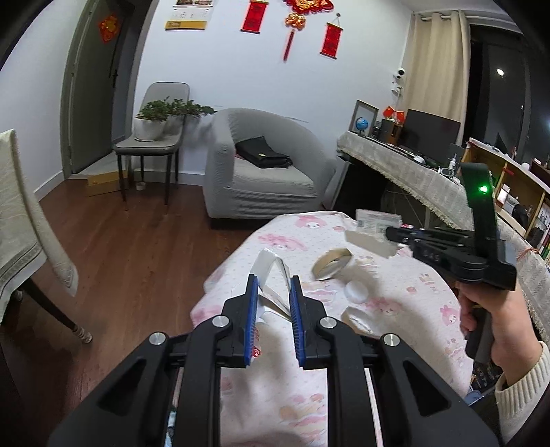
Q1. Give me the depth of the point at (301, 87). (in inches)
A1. 53 in

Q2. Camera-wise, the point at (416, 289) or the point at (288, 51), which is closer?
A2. the point at (416, 289)

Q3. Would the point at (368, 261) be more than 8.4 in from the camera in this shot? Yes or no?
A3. yes

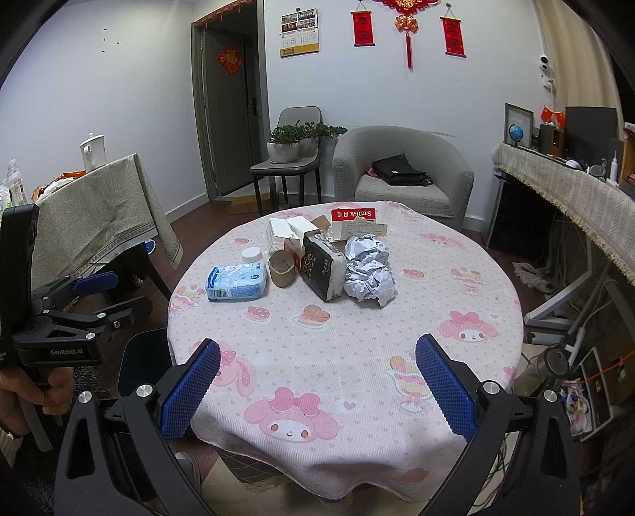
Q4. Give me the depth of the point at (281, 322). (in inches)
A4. 10 in

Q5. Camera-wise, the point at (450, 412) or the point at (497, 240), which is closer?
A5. the point at (450, 412)

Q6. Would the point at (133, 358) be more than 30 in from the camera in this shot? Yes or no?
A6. no

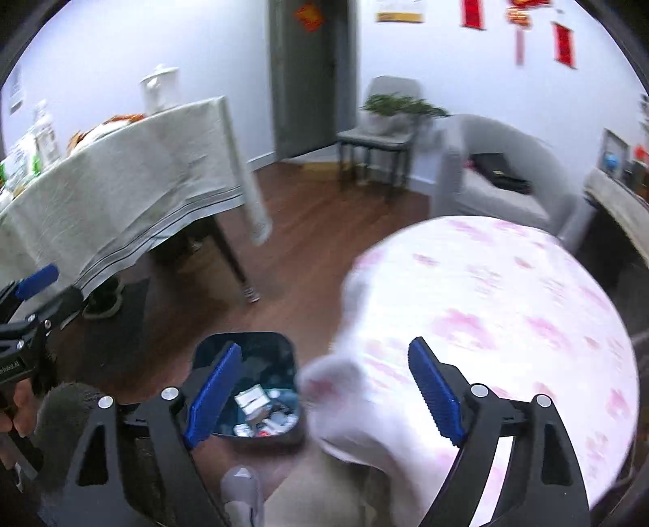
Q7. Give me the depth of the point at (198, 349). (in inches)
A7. 18 in

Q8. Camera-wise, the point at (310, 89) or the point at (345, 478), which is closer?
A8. the point at (345, 478)

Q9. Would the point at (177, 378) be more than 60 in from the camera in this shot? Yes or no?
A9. no

